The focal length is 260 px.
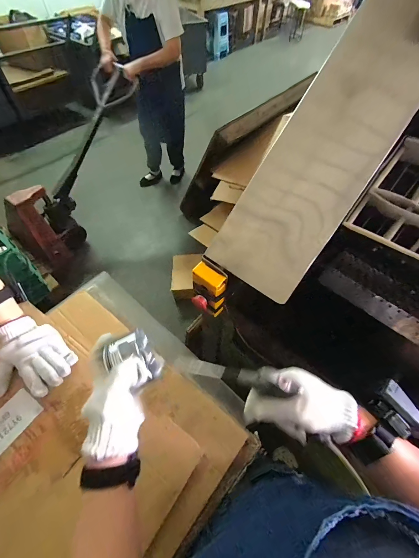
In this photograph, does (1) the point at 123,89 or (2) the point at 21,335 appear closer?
(2) the point at 21,335

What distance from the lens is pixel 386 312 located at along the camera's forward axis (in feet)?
2.81

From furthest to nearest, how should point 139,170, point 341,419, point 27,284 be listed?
point 139,170 → point 27,284 → point 341,419

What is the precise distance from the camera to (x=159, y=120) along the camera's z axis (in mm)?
1982

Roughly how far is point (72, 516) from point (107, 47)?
2.09 metres

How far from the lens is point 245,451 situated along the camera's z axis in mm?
472

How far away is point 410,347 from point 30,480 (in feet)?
3.36

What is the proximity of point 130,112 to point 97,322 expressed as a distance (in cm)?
181.0

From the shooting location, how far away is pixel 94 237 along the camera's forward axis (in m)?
1.82

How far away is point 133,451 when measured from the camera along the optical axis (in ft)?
1.11

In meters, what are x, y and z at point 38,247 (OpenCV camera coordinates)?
(-1.045, -0.195, 1.582)

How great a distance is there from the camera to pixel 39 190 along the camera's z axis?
1.52 m

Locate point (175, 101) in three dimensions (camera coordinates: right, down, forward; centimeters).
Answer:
(-25.0, -130.9, 190.6)

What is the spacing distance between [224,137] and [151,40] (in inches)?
29.23

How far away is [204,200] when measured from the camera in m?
1.71

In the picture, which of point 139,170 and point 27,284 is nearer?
point 27,284

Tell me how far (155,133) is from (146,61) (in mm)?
596

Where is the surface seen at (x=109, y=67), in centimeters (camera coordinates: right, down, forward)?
(-59.2, -125.3, 153.0)

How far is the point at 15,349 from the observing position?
53.5 cm

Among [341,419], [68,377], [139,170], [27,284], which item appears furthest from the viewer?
[139,170]

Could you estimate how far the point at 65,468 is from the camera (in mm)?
455

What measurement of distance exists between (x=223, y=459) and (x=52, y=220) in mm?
1677

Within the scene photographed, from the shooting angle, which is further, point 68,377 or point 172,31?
point 172,31
